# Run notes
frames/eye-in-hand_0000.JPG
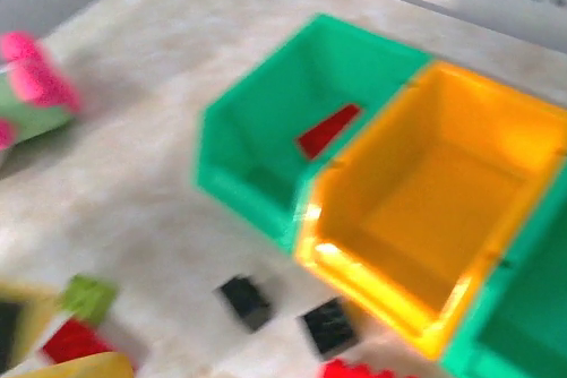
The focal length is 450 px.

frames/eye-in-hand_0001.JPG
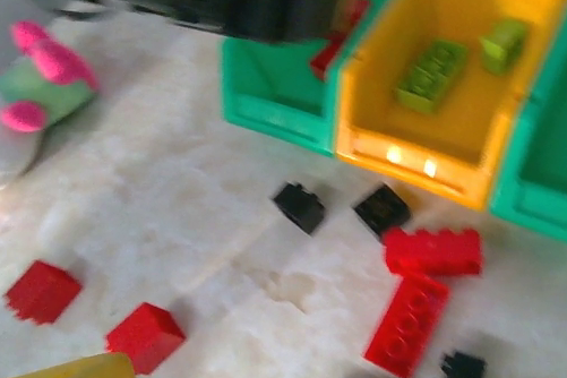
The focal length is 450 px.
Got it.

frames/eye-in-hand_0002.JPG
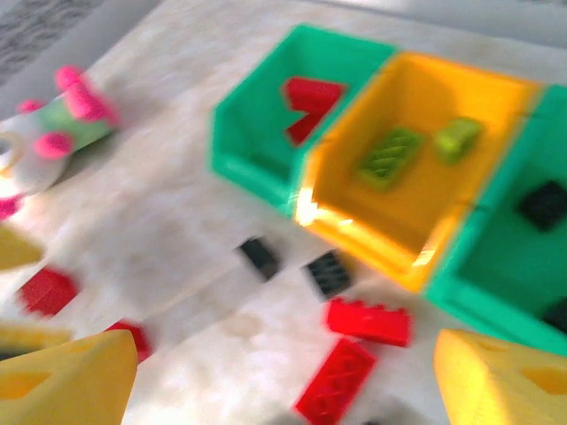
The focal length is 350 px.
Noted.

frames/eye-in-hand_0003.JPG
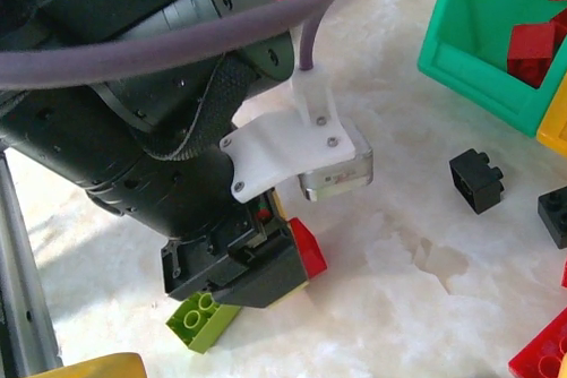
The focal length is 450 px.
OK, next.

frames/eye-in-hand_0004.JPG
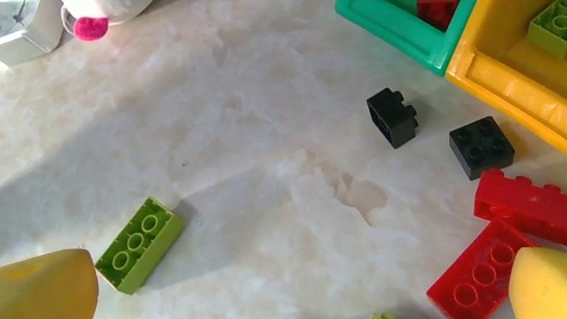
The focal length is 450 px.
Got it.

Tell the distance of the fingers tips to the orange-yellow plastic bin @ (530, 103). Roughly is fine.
~24 cm.
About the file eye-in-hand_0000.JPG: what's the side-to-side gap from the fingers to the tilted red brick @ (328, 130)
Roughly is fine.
Left by 2 cm.
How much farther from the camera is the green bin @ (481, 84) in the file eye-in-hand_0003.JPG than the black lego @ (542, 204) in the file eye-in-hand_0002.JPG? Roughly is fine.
5 cm.
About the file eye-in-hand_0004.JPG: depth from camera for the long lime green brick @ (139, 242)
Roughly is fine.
~34 cm.
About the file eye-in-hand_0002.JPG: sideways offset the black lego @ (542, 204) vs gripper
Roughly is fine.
Right by 21 cm.
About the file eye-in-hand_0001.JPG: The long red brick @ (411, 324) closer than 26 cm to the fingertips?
Yes.
